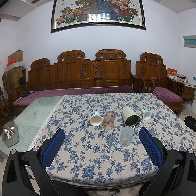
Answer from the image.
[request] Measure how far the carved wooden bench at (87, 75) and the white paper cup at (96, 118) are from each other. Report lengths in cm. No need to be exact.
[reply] around 119 centimetres
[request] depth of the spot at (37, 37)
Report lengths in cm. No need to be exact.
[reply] around 133 centimetres
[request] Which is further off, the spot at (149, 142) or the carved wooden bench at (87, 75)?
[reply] the carved wooden bench at (87, 75)
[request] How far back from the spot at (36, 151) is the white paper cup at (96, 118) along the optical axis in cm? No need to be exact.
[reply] around 45 centimetres
